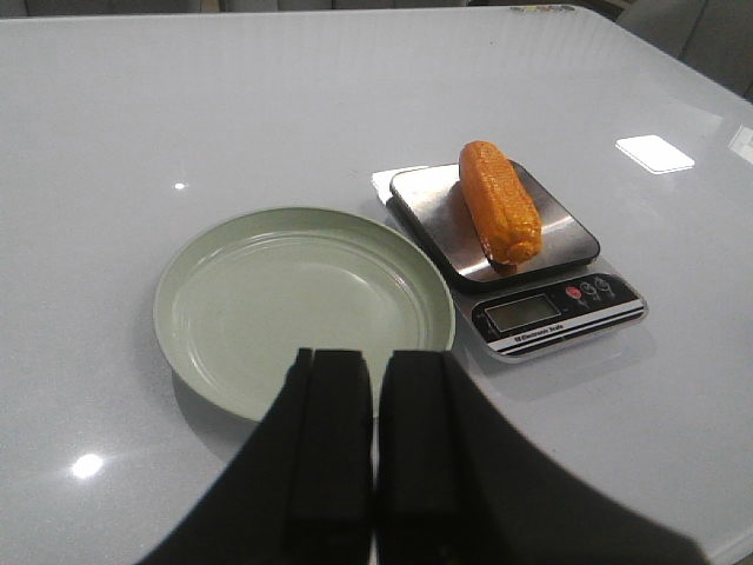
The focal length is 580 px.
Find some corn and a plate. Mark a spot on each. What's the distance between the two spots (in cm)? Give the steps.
Corn: at (500, 205), depth: about 41.9 cm
Plate: at (278, 281), depth: about 42.6 cm
Difference in the image plane: about 17.2 cm
Depth difference = 42.6 - 41.9 = 0.7 cm
Straight-line distance = sqrt(difference in the image plane^2 + depth difference^2) = sqrt(17.2^2 + 0.7^2) = 17.2 cm
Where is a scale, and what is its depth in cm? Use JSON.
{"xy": [550, 303], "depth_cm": 42.7}
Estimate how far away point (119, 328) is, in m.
0.385
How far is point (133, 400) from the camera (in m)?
0.348
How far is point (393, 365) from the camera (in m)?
0.109
